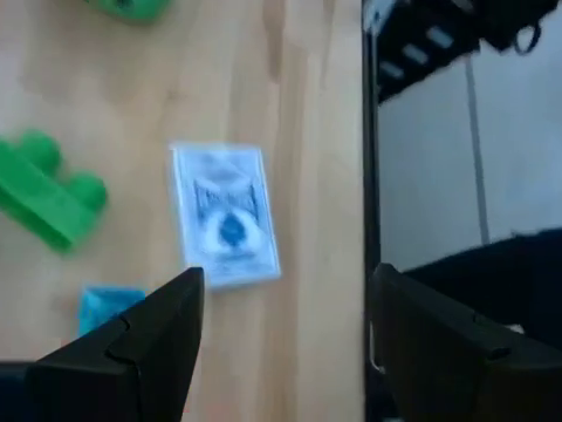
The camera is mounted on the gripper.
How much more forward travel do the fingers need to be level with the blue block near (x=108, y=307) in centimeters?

about 7.1 centimeters

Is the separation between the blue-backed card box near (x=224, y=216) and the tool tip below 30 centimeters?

yes

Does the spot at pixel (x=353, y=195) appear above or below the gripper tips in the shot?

above

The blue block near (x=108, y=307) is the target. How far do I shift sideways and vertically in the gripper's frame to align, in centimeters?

8.5 centimeters to the left / 5.7 centimeters down

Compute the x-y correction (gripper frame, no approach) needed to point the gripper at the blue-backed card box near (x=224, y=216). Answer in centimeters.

2.8 centimeters to the left / 2.9 centimeters down

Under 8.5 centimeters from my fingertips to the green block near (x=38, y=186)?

no

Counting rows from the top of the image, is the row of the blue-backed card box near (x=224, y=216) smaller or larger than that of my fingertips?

smaller

